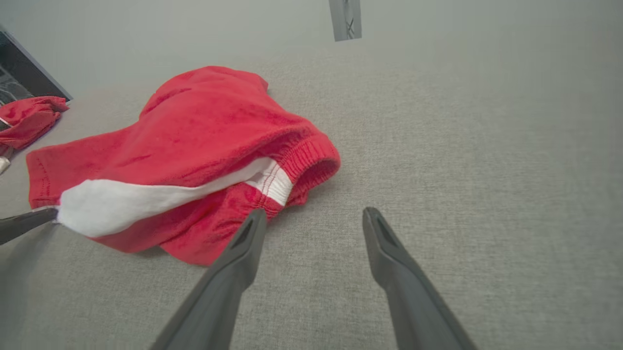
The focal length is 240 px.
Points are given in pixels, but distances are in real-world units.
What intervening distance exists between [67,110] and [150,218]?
502 mm

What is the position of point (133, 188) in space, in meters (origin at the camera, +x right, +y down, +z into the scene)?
(-0.101, -0.004, 0.134)

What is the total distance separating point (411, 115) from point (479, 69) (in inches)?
4.07

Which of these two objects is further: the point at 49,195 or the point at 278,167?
the point at 49,195

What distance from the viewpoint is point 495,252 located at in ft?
0.424

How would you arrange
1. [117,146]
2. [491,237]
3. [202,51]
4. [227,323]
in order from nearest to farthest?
1. [227,323]
2. [491,237]
3. [117,146]
4. [202,51]

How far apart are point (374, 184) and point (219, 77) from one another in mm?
160

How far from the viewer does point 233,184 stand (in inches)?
5.56

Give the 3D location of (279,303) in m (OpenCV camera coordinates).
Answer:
(-0.019, 0.063, 0.141)

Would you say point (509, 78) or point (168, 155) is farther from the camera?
point (509, 78)

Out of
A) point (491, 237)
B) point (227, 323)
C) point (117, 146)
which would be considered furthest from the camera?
point (117, 146)

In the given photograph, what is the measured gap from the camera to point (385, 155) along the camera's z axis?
0.594 ft

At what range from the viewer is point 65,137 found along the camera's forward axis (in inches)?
13.23

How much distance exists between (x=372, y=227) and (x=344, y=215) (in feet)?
0.215

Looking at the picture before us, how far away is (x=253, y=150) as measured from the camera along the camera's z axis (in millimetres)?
135

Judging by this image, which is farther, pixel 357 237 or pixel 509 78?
pixel 509 78

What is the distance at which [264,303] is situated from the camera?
14.3cm

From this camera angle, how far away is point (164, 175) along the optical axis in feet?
0.436

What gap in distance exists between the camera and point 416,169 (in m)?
0.168

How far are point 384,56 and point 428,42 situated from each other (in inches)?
2.35

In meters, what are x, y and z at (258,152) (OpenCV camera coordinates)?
(-0.030, -0.025, 0.138)

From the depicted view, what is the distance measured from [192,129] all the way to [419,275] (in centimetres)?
15.2

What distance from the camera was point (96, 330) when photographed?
158mm
